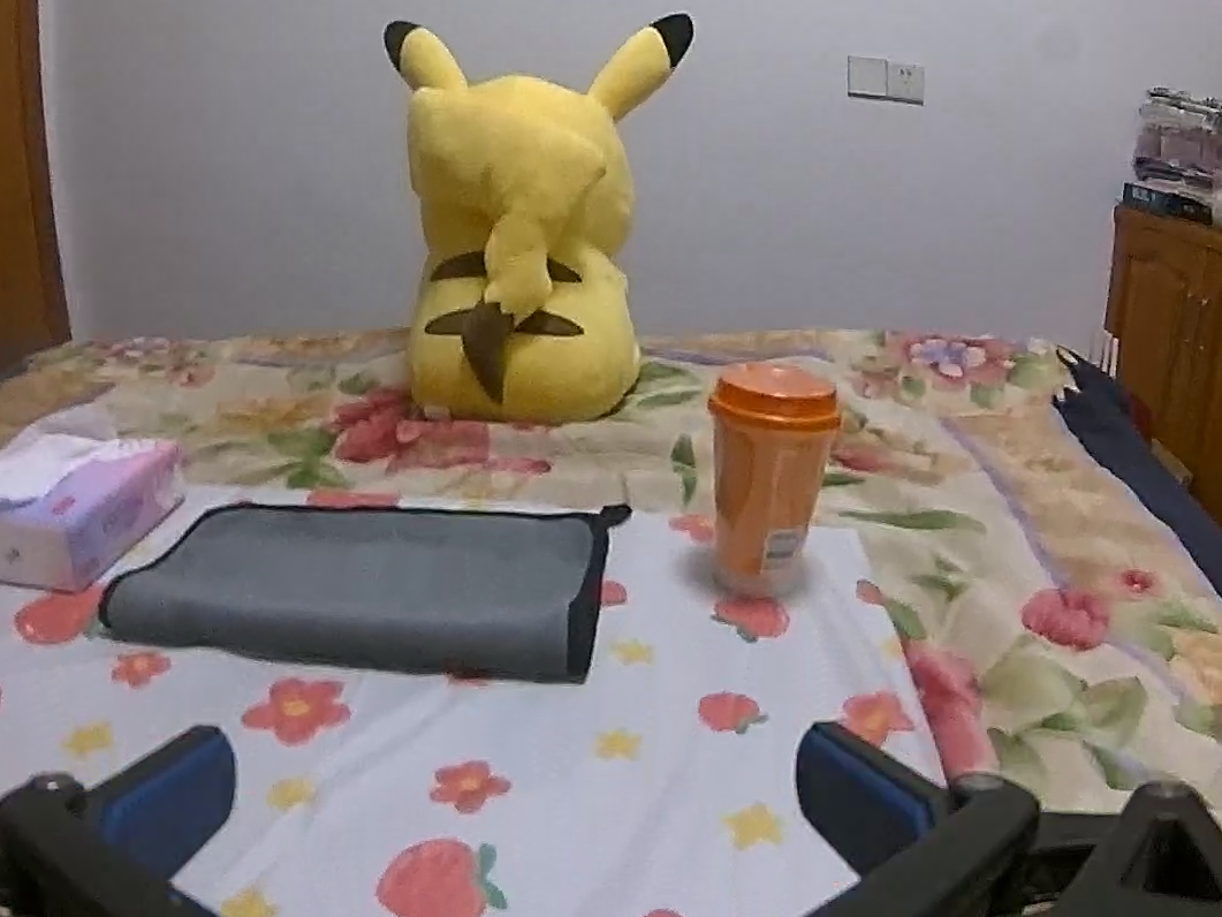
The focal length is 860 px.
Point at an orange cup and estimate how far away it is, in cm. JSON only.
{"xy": [775, 411], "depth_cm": 46.7}
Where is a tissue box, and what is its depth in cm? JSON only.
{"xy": [52, 542], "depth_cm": 51.3}
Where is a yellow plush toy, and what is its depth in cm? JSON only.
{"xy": [518, 167], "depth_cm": 73.0}
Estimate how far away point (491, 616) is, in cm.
46.8
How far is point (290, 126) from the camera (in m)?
1.702
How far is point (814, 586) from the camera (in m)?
0.536
